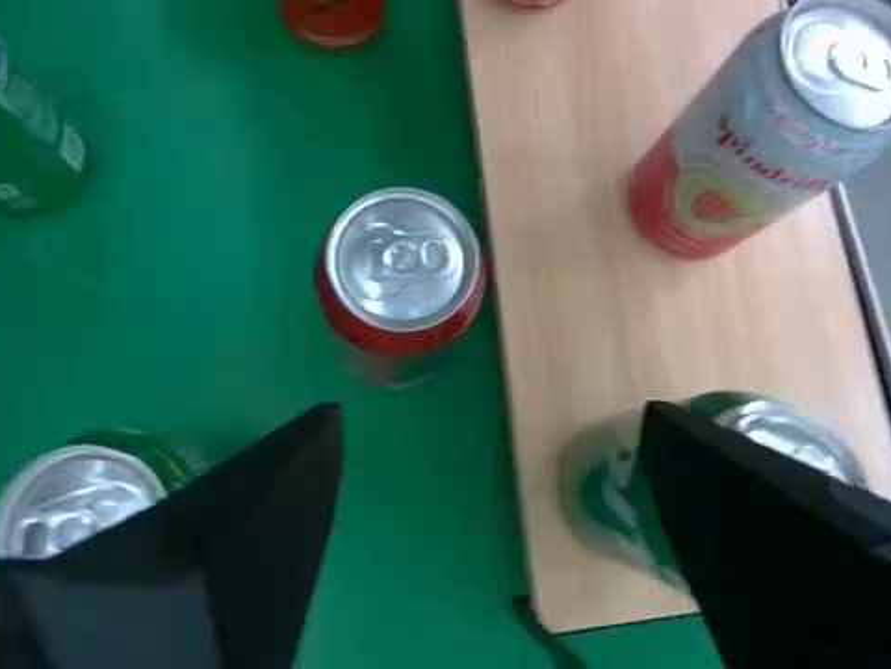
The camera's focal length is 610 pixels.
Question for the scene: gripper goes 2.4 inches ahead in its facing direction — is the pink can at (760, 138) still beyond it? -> Yes.
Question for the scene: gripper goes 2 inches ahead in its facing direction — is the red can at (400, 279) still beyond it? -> Yes.
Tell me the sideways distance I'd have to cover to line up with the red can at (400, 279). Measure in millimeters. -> My estimate is 28 millimeters to the left.
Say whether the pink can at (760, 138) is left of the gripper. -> No.
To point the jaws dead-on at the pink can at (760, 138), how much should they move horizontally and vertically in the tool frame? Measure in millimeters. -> You'd move 100 millimeters to the right and 44 millimeters up.
